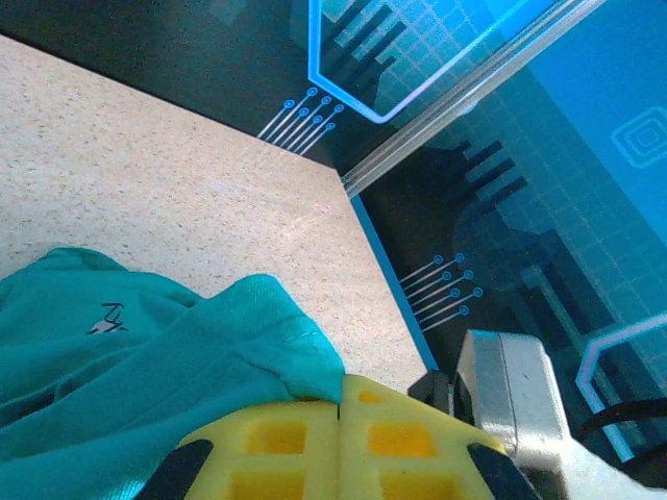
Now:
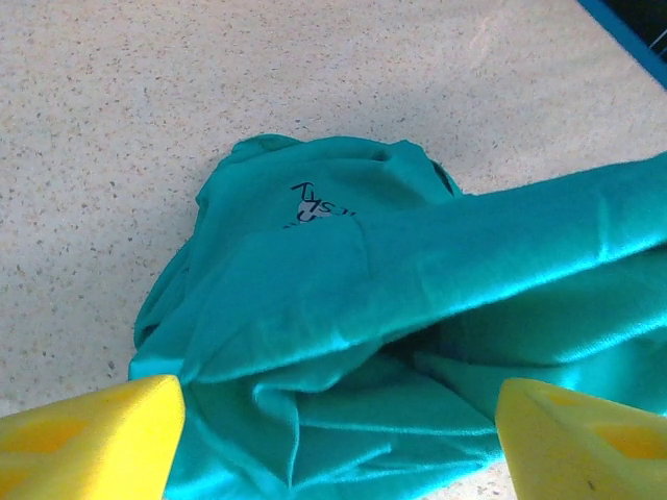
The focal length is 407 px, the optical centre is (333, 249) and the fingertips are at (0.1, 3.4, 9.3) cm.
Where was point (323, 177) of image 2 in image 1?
[135, 304]
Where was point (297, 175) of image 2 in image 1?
[112, 295]
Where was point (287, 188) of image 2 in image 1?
[98, 302]
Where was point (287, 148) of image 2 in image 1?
[109, 271]
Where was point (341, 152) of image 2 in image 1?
[157, 290]
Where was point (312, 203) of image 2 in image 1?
[110, 324]
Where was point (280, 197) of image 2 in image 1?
[87, 309]
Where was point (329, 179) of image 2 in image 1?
[140, 307]
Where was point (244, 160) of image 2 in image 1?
[63, 269]
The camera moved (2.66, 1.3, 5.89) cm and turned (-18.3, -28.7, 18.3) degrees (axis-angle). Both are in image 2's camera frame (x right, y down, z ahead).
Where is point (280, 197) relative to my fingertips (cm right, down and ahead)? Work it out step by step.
Same point in image 1: (87, 309)
Lens distortion: too large to triangulate
Depth ≈ 29.9 cm
Right of the camera = (x - centre x) * depth / focal length = (280 - 333) * 29.9 / 407 = -3.9 cm
Down from the camera = (y - centre y) * depth / focal length = (197 - 249) * 29.9 / 407 = -3.8 cm
From the fingertips = (right, down, depth) - fingertips = (-3.9, -3.8, 29.9) - (0.1, 3.4, 9.3) = (-4.0, -7.2, 20.6) cm
Between the fingers? no
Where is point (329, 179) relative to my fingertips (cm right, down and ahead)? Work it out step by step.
Same point in image 1: (140, 307)
Lens distortion: too large to triangulate
Depth ≈ 32.4 cm
Right of the camera = (x - centre x) * depth / focal length = (329 - 333) * 32.4 / 407 = -0.3 cm
Down from the camera = (y - centre y) * depth / focal length = (179 - 249) * 32.4 / 407 = -5.6 cm
From the fingertips = (right, down, depth) - fingertips = (-0.3, -5.6, 32.4) - (0.1, 3.4, 9.3) = (-0.4, -9.0, 23.1) cm
Between the fingers? no
